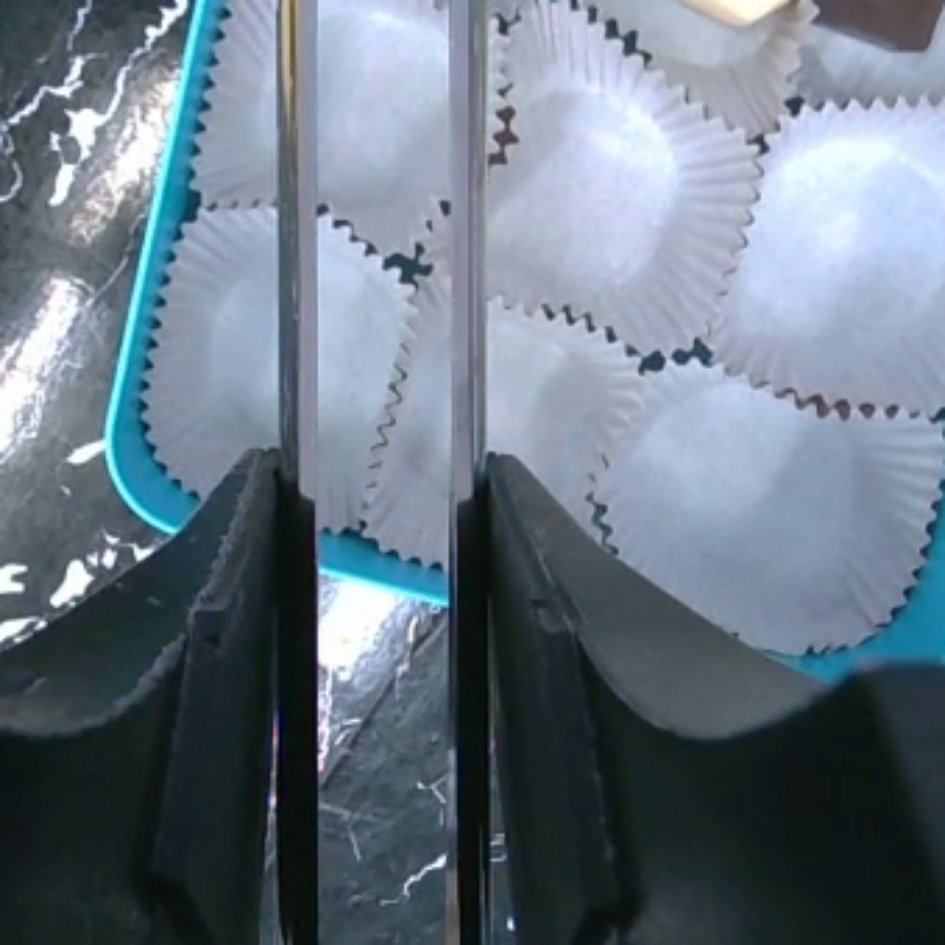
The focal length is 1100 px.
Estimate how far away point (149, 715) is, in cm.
6.4
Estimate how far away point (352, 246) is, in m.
0.249
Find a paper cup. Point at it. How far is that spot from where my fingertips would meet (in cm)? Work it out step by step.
Where the fingertips would meet: at (382, 480), depth ≈ 14.9 cm
Paper cup: at (779, 514), depth ≈ 25.8 cm
Ahead = object depth − fingertip depth = 25.8 − 14.9 = 10.9 cm
Right of the fingertips ≈ 9.3 cm
Down from the fingertips ≈ 2.2 cm
Distance = √(ahead² + right² + down²) = √(10.9² + 9.3² + 2.2²) = 14.5 cm
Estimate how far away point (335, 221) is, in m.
0.250
